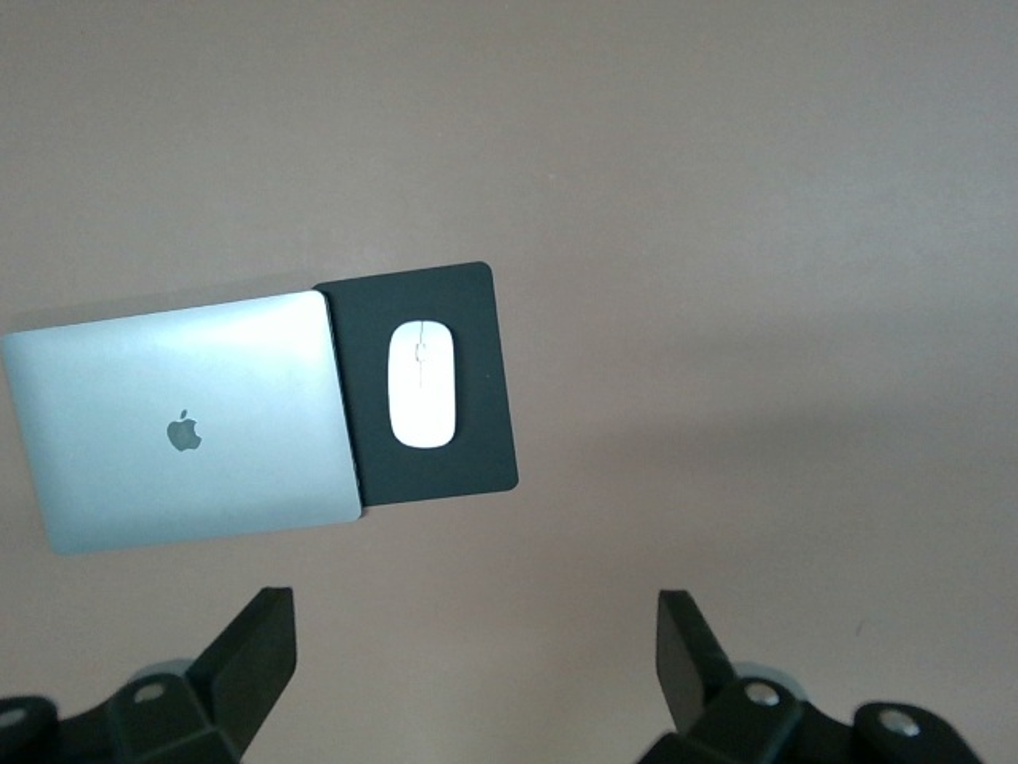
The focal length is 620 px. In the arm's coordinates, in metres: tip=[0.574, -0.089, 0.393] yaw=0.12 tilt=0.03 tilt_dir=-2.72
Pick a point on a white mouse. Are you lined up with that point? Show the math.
White mouse: pixel (422, 365)
Going straight down, the gripper lands at: (514, 415)
Error right in the image ~ -0.078 m
Error up in the image ~ 0.048 m
Image right, in the arm's axes = (cos(yaw), sin(yaw)) = (cos(0.12), sin(0.12)) = (0.993, 0.120)
Image up, in the arm's axes = (-sin(yaw), cos(yaw)) = (-0.120, 0.993)
Move = error right * image right + error up * image up = -0.078 * (0.993, 0.120) + 0.048 * (-0.120, 0.993) = (-0.083, 0.038) m
New position = tip + move = (0.574, -0.089) + (-0.083, 0.038) = (0.491, -0.051) m
Distance to move = sqrt((-0.083)**2 + 0.038**2) = 0.091 m
Lined up (within 0.02 m)? 0.091 >= 0.02, so no
